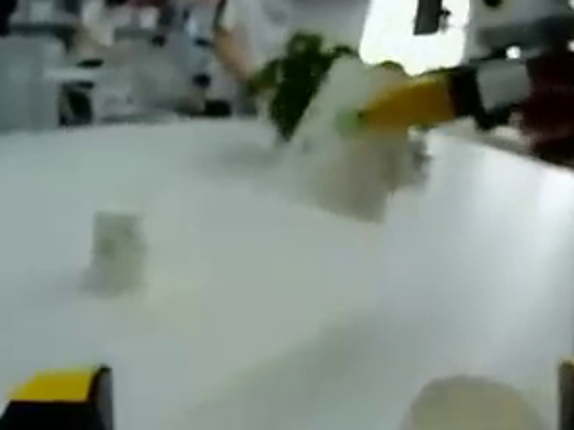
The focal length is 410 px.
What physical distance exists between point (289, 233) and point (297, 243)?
0.096 feet

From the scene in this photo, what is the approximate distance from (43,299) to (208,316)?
0.548 ft

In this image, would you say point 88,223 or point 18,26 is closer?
point 88,223

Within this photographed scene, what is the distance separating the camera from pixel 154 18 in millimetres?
4329

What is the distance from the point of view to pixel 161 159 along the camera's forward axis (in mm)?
850

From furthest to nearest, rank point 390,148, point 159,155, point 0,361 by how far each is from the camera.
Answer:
point 159,155 → point 0,361 → point 390,148

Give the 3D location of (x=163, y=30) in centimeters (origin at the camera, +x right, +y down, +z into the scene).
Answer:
(-147.6, -211.8, 432.3)

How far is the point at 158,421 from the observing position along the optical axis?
251 millimetres

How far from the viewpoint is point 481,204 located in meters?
0.868

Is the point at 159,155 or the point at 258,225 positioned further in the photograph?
the point at 159,155

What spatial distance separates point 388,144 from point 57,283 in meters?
0.350

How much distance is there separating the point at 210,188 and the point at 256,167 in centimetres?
19.4

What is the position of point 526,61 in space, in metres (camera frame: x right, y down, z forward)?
(0.138, -0.089, 0.199)

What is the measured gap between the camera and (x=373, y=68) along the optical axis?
216mm

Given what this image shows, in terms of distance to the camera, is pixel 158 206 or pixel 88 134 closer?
pixel 158 206

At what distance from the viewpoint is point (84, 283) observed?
38.7 centimetres

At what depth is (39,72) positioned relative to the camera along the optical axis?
932 millimetres

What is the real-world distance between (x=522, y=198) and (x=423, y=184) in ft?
1.028

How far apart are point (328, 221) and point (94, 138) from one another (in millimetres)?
677

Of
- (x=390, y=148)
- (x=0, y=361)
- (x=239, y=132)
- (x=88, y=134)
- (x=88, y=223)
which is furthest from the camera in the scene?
(x=239, y=132)

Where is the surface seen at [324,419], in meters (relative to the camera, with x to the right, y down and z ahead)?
(0.025, 0.149, 0.275)

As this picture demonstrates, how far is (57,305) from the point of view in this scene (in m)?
0.346

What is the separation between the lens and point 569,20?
206mm
